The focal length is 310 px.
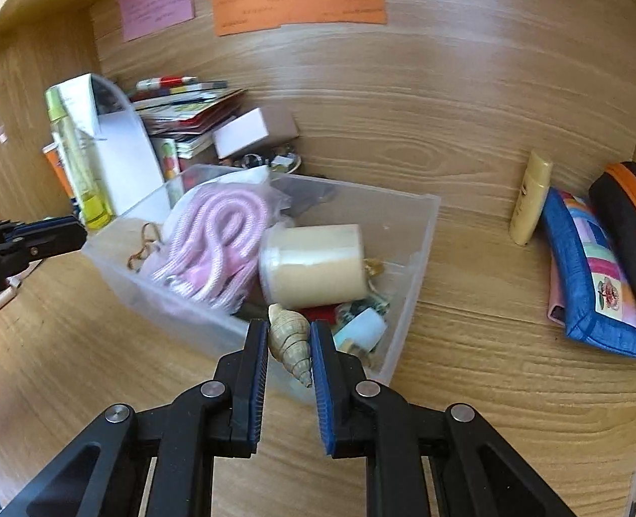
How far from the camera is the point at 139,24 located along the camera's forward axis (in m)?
0.294

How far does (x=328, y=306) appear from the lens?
222 mm

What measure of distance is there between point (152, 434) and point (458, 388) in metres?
0.193

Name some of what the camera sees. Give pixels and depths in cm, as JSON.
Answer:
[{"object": "cream jar", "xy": [316, 264], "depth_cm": 19.5}, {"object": "worktop", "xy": [492, 397], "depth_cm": 17.6}, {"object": "spiral seashell", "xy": [290, 344], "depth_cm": 11.3}]

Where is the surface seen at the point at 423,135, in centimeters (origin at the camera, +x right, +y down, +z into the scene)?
(11.8, -13.3, 30.8)

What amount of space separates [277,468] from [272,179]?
0.230 m

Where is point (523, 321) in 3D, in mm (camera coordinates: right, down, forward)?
(178, 54, 221)

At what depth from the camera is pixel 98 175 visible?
0.339 m

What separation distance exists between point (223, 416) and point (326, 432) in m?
0.027

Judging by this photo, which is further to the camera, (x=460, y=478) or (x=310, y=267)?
(x=310, y=267)

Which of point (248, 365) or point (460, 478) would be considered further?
point (248, 365)

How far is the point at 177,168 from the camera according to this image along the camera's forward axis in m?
0.310

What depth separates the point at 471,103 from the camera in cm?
26.5

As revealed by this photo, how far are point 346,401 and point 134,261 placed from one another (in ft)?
0.850

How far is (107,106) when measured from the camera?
257 millimetres

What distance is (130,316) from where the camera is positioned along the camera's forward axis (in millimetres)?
244

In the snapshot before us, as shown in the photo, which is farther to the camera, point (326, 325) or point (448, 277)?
point (448, 277)

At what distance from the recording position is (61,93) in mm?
242
